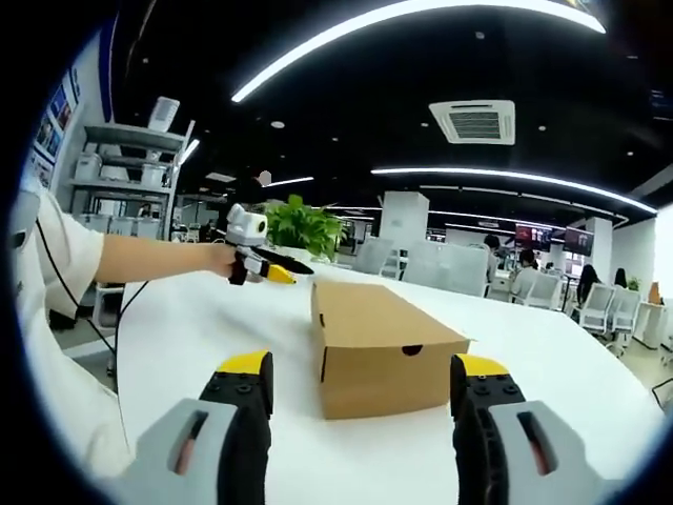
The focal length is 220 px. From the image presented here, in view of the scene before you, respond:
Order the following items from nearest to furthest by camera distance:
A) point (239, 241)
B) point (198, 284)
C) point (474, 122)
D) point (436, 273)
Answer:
point (239, 241)
point (198, 284)
point (436, 273)
point (474, 122)

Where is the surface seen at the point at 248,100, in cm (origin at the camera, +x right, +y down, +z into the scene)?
(-146.1, -213.1, 220.2)

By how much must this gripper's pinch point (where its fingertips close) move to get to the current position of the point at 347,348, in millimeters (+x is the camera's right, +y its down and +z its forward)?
(-18, 24, 51)

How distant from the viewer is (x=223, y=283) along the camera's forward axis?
0.635m

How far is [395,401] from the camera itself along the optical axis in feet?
0.646

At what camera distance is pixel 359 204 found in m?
5.085

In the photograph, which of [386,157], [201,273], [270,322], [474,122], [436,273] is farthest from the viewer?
[386,157]

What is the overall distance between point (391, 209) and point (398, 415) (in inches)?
199.03

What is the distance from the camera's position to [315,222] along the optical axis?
0.838m

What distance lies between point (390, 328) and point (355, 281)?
77.9 centimetres

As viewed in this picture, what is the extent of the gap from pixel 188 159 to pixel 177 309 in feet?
17.944

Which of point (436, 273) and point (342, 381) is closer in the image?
point (342, 381)

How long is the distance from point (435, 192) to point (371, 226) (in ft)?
5.792

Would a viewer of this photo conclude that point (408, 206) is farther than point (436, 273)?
Yes

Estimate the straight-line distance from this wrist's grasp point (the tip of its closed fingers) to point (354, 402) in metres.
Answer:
0.109

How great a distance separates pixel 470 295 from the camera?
102.2 cm

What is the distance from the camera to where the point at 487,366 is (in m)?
0.082

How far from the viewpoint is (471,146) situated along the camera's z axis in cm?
266.9

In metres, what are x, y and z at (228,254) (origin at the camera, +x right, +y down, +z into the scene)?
(-0.242, -0.004, 0.373)

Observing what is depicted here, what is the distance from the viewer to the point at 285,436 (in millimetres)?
148

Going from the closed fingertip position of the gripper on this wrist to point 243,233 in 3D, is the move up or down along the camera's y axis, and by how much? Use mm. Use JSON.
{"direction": "up", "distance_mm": 98}

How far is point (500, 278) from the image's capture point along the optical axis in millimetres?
2462

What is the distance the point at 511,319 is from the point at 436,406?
567 millimetres

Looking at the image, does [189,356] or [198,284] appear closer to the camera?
[189,356]

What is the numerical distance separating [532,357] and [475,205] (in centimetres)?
534.0

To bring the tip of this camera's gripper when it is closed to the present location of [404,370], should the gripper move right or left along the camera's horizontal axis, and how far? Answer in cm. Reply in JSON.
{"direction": "right", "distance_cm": 3.7}

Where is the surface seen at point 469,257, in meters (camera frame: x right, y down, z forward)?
(0.614, 0.006, 1.079)
